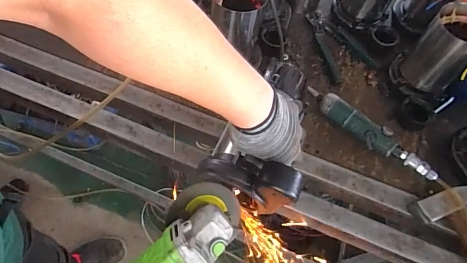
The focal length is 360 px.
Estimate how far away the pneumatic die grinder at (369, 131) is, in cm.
62.2
